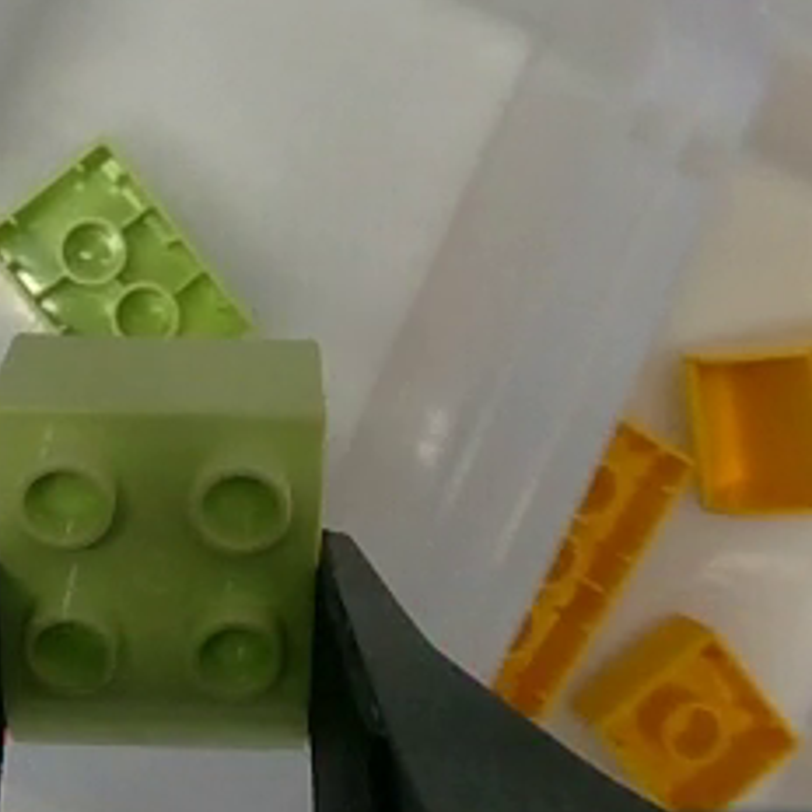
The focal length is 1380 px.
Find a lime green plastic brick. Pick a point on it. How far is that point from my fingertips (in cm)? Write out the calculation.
Where the fingertips would meet: at (164, 553), depth ≈ 14.9 cm
Lime green plastic brick: at (159, 467), depth ≈ 12.9 cm
Forward = object depth − fingertip depth = 12.9 − 14.9 = -2.0 cm
Right of the fingertips ≈ 0.0 cm
Down from the fingertips ≈ -1.0 cm
Total distance = √(forward² + right² + down²) = √((-2.0)² + 0.0² + (-1.0)²) = 2.2 cm
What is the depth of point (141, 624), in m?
0.134
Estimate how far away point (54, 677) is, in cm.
13.4
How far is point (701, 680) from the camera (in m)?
0.279
